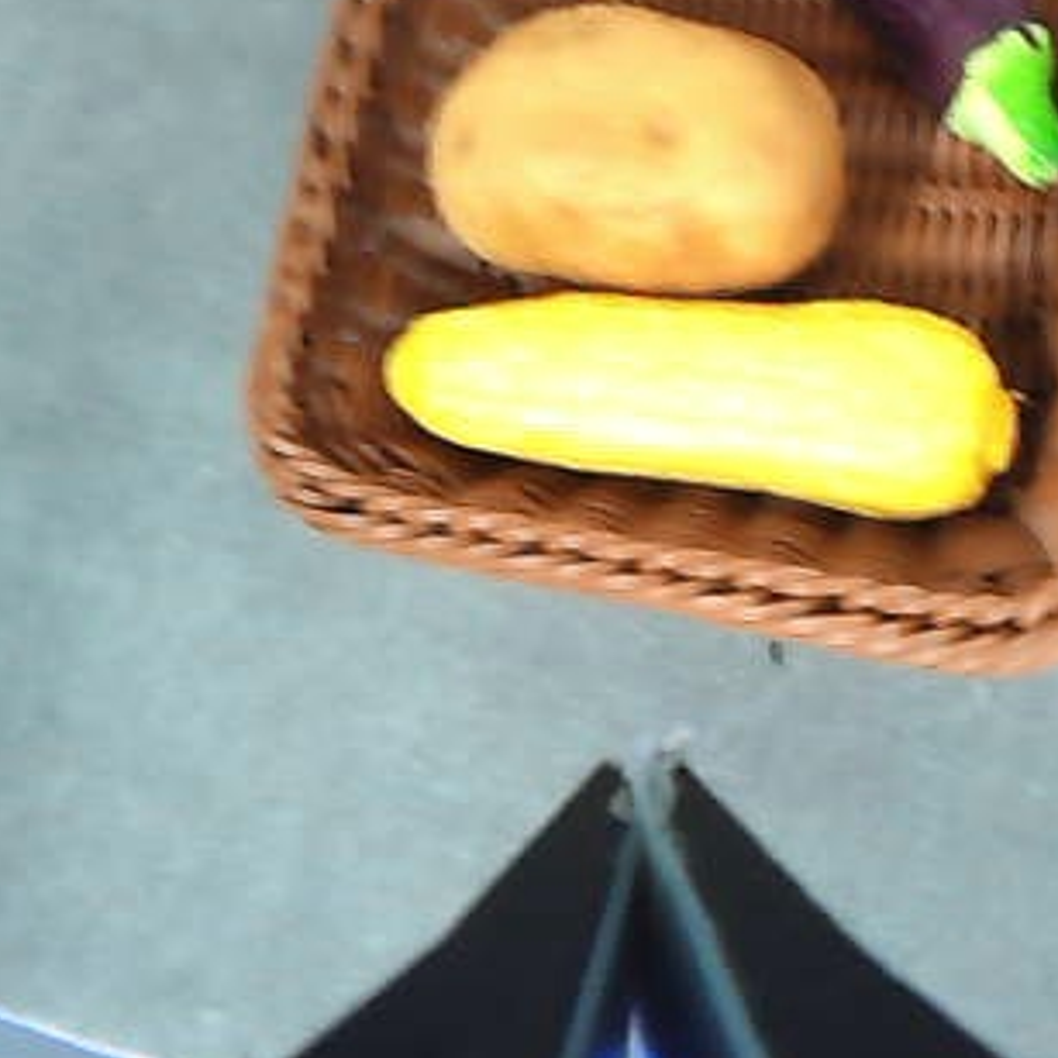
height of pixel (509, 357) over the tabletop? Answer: 5.6 cm.
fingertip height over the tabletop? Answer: 21.5 cm.
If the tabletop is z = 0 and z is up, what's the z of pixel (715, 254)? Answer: 5.6 cm.
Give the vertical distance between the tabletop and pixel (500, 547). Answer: 6.4 cm.
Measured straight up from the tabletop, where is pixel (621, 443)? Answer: 5.3 cm.
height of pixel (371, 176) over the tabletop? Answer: 5.1 cm.
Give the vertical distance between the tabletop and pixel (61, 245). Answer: 0.0 cm.
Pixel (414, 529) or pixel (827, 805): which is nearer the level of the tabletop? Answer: Pixel (827, 805).
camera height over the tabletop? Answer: 34.6 cm.
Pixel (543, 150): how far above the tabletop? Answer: 6.8 cm.
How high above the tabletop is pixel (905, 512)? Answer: 3.8 cm.
